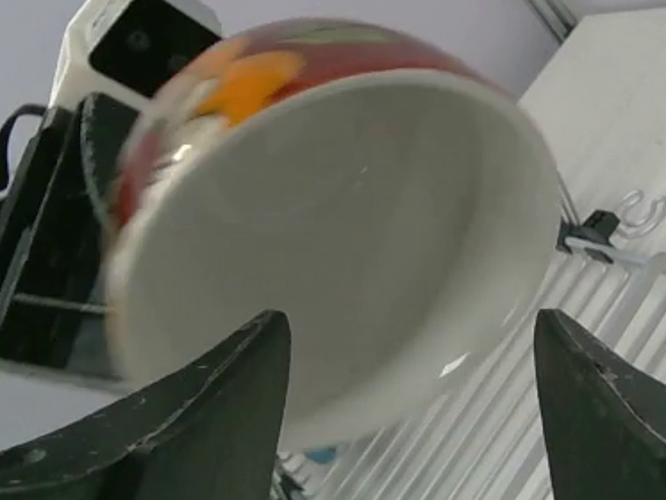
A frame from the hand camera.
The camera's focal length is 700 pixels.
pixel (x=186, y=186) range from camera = 13.7 centimetres
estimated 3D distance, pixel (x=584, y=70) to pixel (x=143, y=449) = 82.6 centimetres
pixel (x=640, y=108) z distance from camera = 68.1 centimetres
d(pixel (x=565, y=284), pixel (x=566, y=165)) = 16.7 centimetres
